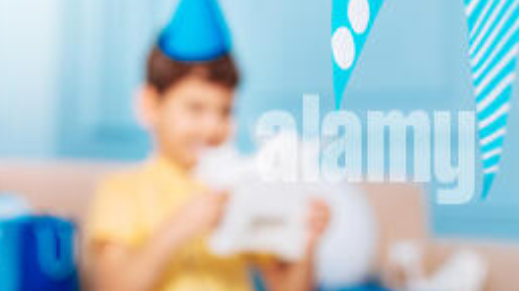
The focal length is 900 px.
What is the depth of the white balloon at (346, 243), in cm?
139.4
